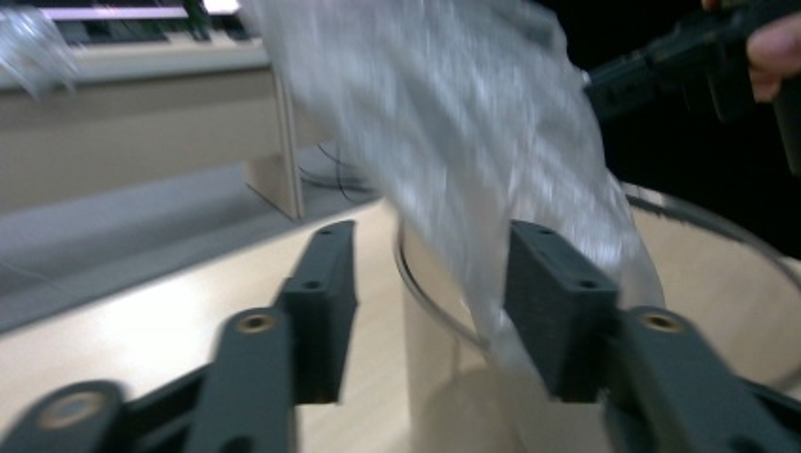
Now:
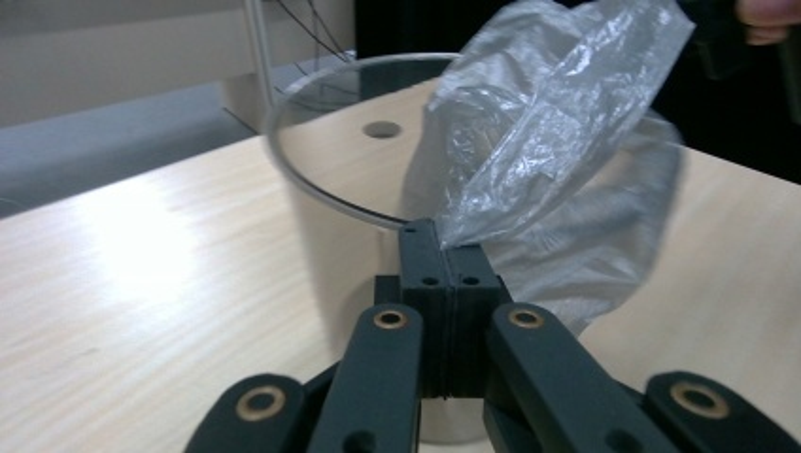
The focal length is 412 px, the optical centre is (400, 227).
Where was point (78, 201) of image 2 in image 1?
[139, 294]
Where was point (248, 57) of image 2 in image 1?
[276, 140]
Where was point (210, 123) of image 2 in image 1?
[234, 199]
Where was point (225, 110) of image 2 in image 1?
[248, 186]
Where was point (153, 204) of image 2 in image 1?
[213, 299]
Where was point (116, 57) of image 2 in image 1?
[156, 141]
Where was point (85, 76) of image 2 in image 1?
[126, 158]
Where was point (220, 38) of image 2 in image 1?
[251, 123]
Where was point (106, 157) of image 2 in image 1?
[132, 231]
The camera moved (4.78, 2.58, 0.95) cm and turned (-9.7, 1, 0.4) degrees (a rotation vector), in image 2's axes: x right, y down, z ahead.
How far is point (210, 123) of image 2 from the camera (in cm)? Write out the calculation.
Same point in image 1: (234, 199)
Lens distortion: small
Corrected for the turn = (234, 199) rotated by (9.7, -1, -0.4) degrees = (221, 128)
Shift in x = 221 - 210 = 11 px
Pixels from centre = 221 - 400 = -179 px
Depth = (focal length * move right - pixels from centre * move ahead) / shift = (412 * 4.78 - (-179) * 0.95) / 11 = (1969.36 - (-170.05)) / 11 = 2139.41 / 11 = 194.5 cm
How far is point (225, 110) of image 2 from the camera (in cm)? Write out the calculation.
Same point in image 1: (248, 186)
Lens distortion: small
Corrected for the turn = (248, 186) rotated by (9.7, -1, -0.4) degrees = (234, 114)
Shift in x = 234 - 225 = 9 px, too small to triangulate
Depth ≈ 209.2 cm
